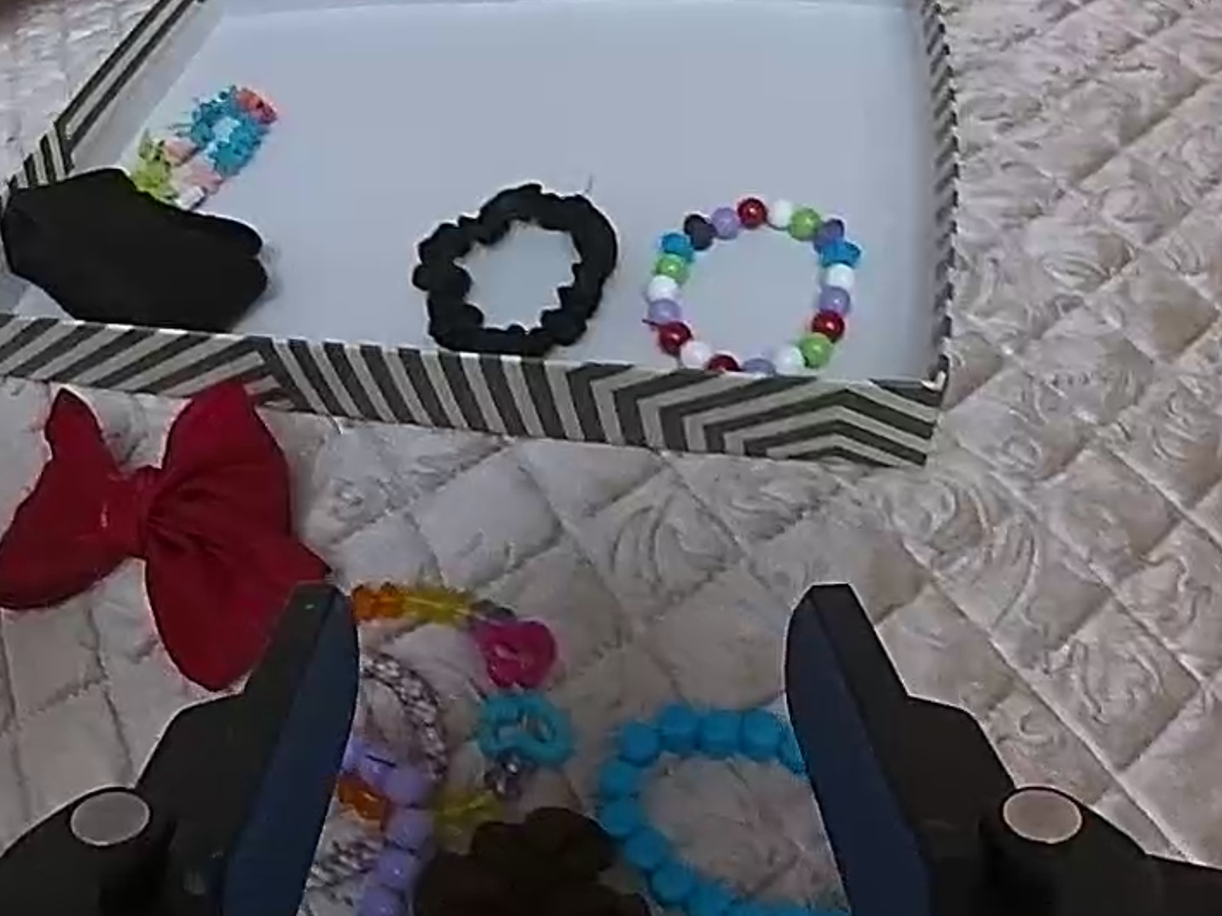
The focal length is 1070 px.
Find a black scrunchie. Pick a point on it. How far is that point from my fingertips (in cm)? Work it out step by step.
Where the fingertips would meet: at (563, 637), depth ≈ 12.9 cm
Black scrunchie: at (444, 260), depth ≈ 33.0 cm
Forward = object depth − fingertip depth = 33.0 − 12.9 = 20.1 cm
Right of the fingertips ≈ -3.5 cm
Down from the fingertips ≈ -6.2 cm
Distance = √(forward² + right² + down²) = √(20.1² + (-3.5)² + (-6.2)²) = 21.3 cm
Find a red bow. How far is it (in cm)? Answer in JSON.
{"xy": [205, 524], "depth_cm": 26.9}
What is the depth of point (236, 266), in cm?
33.5
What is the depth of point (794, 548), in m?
0.259
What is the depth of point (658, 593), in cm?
25.7
